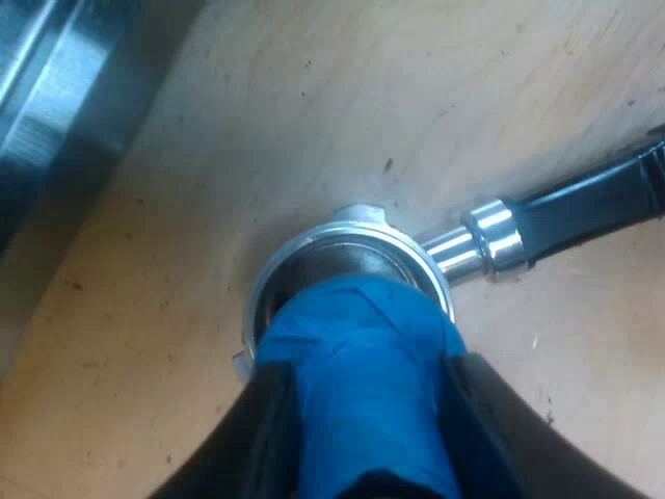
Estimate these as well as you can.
which nearer pixel x=457, y=44 vs the blue tamper at x=358, y=353: The blue tamper at x=358, y=353.
pixel x=629, y=411 depth from viewpoint: 23 cm.
range to pixel x=525, y=190: 22 cm.
